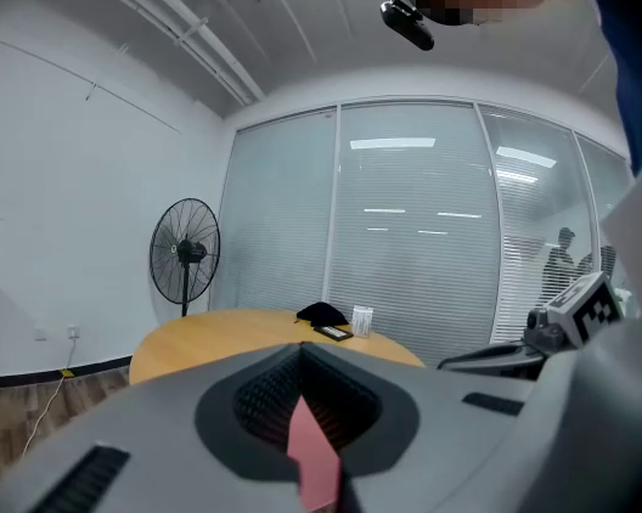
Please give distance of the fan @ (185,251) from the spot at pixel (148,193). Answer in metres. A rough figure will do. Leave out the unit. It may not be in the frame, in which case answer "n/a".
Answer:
0.56
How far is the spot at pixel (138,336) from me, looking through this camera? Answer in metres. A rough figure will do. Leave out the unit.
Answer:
0.92
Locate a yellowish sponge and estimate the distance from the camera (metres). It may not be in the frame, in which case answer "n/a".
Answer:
n/a
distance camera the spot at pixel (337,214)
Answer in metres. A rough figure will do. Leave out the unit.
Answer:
1.16
